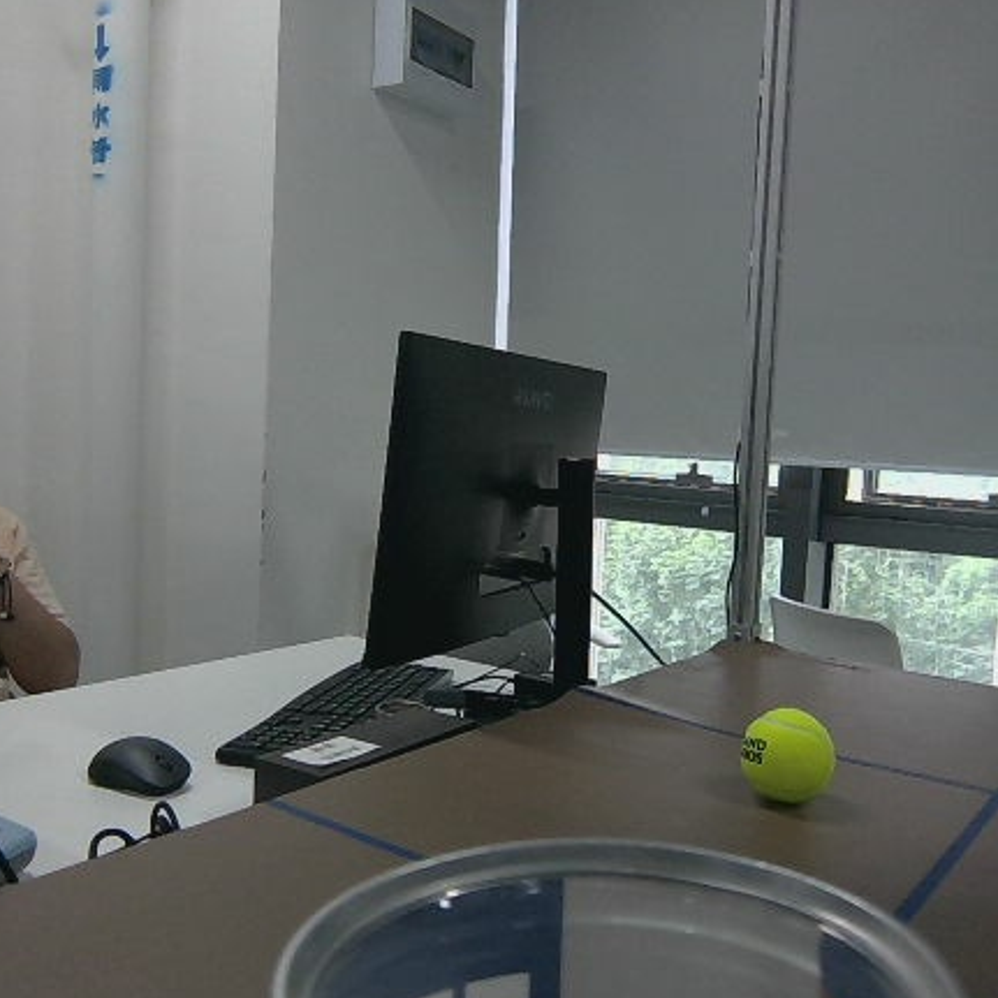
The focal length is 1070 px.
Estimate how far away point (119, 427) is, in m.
2.47
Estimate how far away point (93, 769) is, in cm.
104.3
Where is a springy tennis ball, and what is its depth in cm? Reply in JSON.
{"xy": [788, 760], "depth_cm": 77.4}
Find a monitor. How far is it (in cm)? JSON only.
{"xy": [496, 431], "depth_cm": 114.8}
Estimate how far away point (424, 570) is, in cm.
104.8
